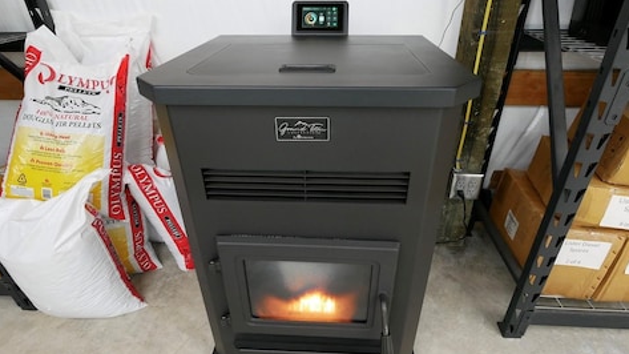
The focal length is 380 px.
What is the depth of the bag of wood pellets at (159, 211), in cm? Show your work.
Endpoints: (128, 164), (193, 270)
True size: about 39.0 cm
Size in pixels = sqrt((193 - 128)^2 + (270 - 164)^2) = 124 px
Distance from the camera = focal length * true size / size in pixels = 380 * 39.0 / 124 = 119.5 cm
